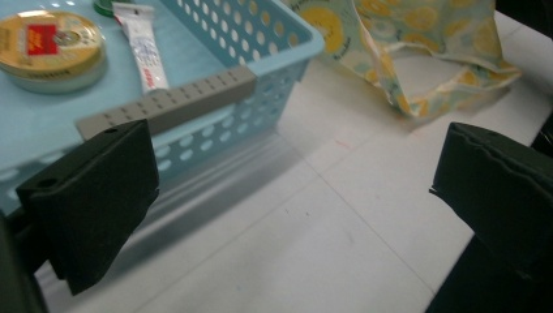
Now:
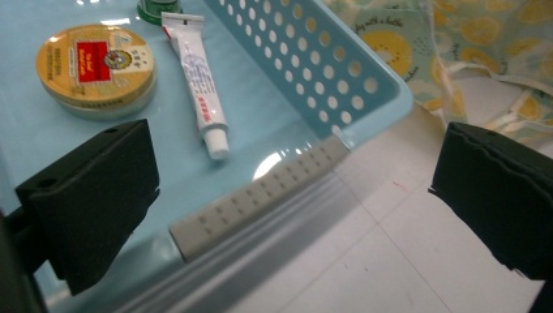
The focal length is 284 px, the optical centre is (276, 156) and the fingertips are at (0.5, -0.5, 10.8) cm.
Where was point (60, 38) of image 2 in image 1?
[11, 21]
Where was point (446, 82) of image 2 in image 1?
[372, 46]
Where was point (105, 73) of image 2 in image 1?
[53, 49]
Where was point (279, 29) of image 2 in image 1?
[209, 1]
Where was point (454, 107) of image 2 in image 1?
[383, 69]
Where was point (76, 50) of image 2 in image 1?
[26, 30]
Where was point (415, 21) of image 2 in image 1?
out of view
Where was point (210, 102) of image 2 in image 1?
[155, 72]
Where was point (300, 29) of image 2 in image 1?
out of view
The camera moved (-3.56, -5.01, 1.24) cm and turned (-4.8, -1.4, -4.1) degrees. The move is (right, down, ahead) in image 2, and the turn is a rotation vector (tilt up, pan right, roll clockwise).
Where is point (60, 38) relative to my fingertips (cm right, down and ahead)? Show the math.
Match in image 1: (11, 21)
Lens distortion: small
Corrected for the turn = (11, 21) rotated by (4.8, 1.4, 4.1) degrees = (23, -25)
Shift in y = -25 - 38 = -63 px
Pixels from centre = -25 - 156 = -181 px
Depth = (focal length × move down - pixels from centre × move ahead) / shift = (284 × (-5.01) - (-181) × 1.24) / (-63) = (-1422.84 - (-224.44)) / (-63) = -1198.4 / (-63) = 19.0 cm
Right of the camera ≈ -14.6 cm
Down from the camera ≈ -8.0 cm
From the fingertips = (right, down, depth) - fingertips = (-14.6, -8.0, 19.0) - (0.5, -0.5, 10.8) = (-15.1, -7.5, 8.2) cm
Would closing now pinch that exact spot? no
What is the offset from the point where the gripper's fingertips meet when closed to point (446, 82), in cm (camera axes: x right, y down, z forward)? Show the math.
Match in image 1: (372, 46)
Lens distortion: small
Corrected for the turn = (372, 46) rotated by (4.8, 1.4, 4.1) degrees = (392, 24)
Shift in y = 24 - 82 = -58 px
Pixels from centre = 24 - 156 = -132 px
Depth = (focal length × move down - pixels from centre × move ahead) / shift = (284 × (-5.01) - (-132) × 1.24) / (-58) = (-1422.84 - (-163.68)) / (-58) = -1259.16 / (-58) = 21.7 cm
Right of the camera = (x - centre x) × depth / focal length = (446 - 276) × 21.7 / 284 = 13.0 cm
Down from the camera = (y - centre y) × depth / focal length = (82 - 156) × 21.7 / 284 = -5.7 cm
From the fingertips = (right, down, depth) - fingertips = (13.0, -5.7, 21.7) - (0.5, -0.5, 10.8) = (12.5, -5.2, 10.9) cm
Would closing now pinch that exact spot? no
